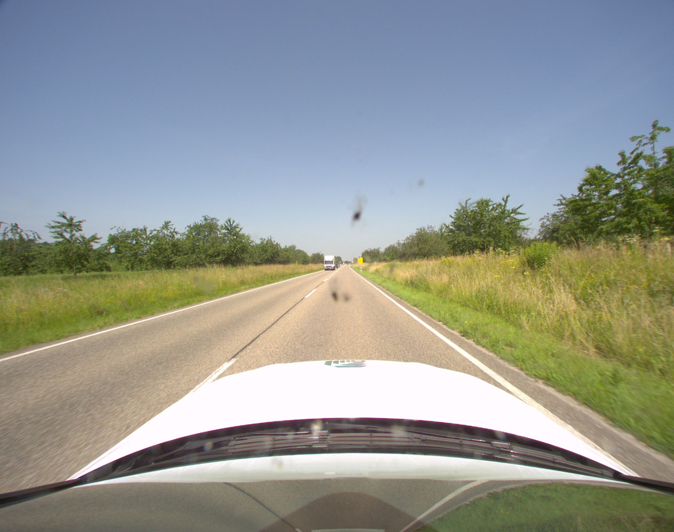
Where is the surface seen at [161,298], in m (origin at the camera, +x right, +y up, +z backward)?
(-8.12, -1.53, -11.37)

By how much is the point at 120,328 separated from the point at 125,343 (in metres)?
1.77

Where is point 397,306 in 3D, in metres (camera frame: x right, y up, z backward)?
(1.99, -1.49, -9.06)

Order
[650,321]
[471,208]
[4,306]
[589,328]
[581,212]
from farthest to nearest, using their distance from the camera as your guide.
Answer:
1. [471,208]
2. [581,212]
3. [4,306]
4. [589,328]
5. [650,321]

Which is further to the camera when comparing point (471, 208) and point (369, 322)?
point (471, 208)

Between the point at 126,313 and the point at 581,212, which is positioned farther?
the point at 581,212

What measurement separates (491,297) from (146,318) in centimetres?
1041

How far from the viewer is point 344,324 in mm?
6471

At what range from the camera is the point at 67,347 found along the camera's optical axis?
4.81 m

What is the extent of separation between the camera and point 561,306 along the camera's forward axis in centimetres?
545

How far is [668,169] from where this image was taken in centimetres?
1063

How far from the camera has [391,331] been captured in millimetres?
5751

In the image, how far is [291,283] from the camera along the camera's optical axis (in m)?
20.6

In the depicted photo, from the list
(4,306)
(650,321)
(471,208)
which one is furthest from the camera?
(471,208)

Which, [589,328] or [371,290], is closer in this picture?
[589,328]

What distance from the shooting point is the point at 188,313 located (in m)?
8.14

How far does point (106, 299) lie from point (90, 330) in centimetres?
434

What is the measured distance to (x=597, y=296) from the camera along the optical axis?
19.0 feet

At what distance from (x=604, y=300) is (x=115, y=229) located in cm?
5102

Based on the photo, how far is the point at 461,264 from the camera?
14480 millimetres

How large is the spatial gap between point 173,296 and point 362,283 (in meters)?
12.5

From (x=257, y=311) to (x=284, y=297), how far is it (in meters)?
3.56

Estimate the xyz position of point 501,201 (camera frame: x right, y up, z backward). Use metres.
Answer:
(16.94, 6.61, -26.69)
